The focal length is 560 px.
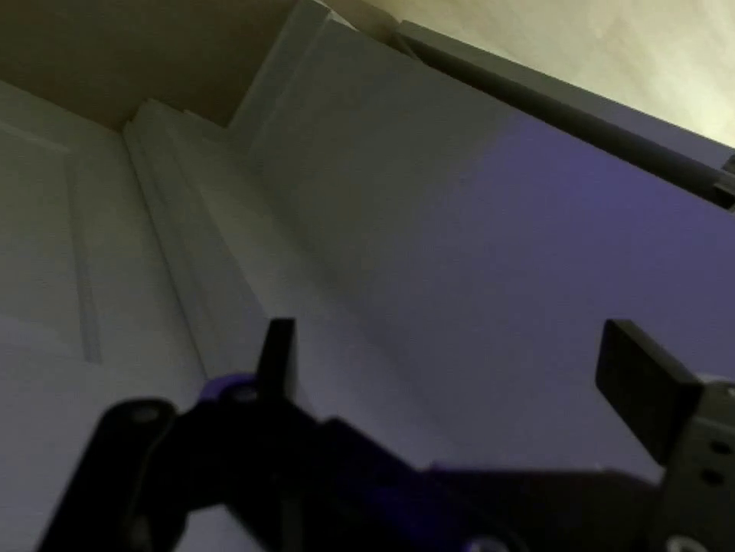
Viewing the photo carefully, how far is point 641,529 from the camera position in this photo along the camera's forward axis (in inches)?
3.00

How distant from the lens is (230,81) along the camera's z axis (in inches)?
45.30

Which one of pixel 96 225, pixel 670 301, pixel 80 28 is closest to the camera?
pixel 670 301

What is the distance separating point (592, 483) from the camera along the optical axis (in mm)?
95

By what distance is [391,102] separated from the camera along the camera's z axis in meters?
0.924

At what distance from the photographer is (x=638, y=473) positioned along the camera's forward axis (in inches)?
20.47

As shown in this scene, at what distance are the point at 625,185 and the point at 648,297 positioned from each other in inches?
5.02

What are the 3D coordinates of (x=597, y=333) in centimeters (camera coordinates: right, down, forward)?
(23.4, 5.9, 58.5)

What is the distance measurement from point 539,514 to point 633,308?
1.768ft

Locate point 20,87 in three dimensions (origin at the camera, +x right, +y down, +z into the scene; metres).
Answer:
(-0.624, -0.339, 0.982)

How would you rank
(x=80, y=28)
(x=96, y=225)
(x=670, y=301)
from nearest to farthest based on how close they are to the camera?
(x=670, y=301), (x=96, y=225), (x=80, y=28)

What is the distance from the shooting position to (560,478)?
0.097 m

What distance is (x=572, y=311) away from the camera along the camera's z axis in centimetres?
60.9

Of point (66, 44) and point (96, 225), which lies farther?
point (66, 44)

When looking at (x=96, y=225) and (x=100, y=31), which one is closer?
(x=96, y=225)

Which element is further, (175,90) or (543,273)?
(175,90)

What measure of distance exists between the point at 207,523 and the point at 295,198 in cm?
66.8

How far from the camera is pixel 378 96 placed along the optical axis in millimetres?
952

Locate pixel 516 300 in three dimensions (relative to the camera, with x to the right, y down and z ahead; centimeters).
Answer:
(17.0, 2.8, 65.4)

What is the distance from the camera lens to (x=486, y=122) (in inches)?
30.59

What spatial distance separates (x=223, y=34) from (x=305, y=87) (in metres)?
0.189

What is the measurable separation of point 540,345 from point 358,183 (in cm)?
41.6

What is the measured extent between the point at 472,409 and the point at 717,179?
44.9 centimetres
